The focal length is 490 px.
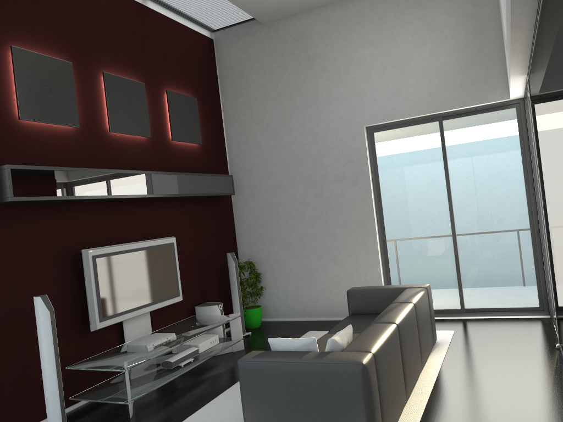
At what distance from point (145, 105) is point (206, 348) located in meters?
3.04

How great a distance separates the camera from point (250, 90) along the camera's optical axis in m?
7.50

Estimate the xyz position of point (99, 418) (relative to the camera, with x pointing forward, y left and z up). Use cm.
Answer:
(434, 162, -185)

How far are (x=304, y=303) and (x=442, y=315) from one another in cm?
196

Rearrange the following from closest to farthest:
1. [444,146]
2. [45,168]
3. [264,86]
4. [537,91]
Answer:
[537,91] → [45,168] → [444,146] → [264,86]

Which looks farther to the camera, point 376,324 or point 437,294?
point 437,294

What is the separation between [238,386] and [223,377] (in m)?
0.38

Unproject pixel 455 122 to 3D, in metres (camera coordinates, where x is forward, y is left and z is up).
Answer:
(6.39, -2.28, 1.16)

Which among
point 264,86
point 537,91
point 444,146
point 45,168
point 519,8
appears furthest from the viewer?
point 264,86

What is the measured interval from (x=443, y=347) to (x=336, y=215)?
247cm

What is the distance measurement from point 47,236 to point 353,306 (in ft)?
10.8

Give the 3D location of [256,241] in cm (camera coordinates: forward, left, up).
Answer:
(757, 39, -47)

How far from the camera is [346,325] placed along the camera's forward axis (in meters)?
5.06

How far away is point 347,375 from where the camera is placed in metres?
3.00

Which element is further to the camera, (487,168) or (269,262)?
(269,262)

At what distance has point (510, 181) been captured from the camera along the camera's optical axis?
242 inches

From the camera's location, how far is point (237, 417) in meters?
3.98

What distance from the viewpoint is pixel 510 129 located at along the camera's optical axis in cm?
612

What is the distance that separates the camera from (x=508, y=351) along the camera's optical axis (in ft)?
15.9

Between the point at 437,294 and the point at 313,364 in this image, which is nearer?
the point at 313,364

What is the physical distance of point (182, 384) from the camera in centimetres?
499

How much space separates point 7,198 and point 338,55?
4.70 m

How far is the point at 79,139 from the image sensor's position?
5.09m
